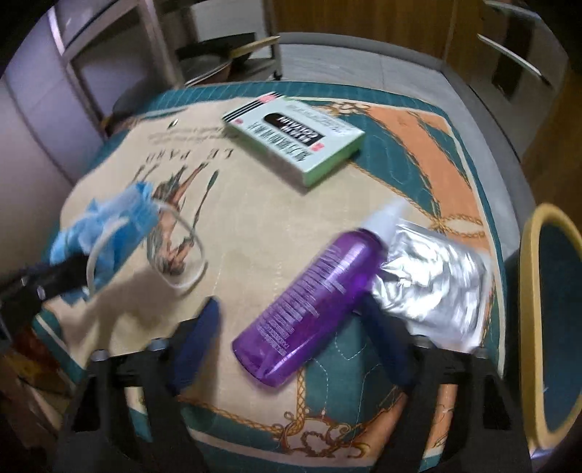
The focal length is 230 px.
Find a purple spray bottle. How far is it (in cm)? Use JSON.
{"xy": [302, 319], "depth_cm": 9.4}
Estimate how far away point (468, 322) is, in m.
0.100
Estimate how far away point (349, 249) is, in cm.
10.8
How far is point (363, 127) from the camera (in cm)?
19.7
